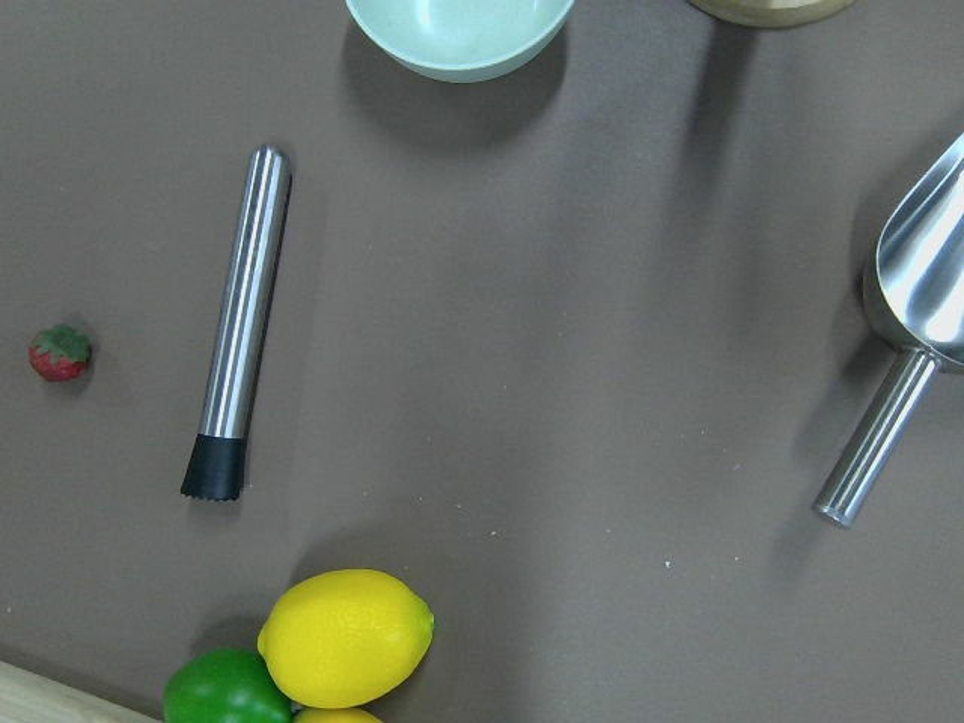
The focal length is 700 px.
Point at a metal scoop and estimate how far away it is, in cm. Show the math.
Pixel: (915, 270)
Endpoints: (881, 468), (952, 144)
Span in the image = √((952 - 881)² + (468 - 144)²) = 332 px
Physical span ≈ 17.2 cm
Distance = focal length · physical span / span in the image = 700 · 17.2 / 332 = 36.3 cm
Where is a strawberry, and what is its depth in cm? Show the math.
Pixel: (57, 350)
Endpoints: (59, 324), (59, 380)
Span in the image = 380 - 324 = 56 px
Physical span ≈ 3.3 cm
Distance = focal length · physical span / span in the image = 700 · 3.3 / 56 = 41.2 cm
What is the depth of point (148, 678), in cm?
40.9
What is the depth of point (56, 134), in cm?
44.0
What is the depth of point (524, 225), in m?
0.405
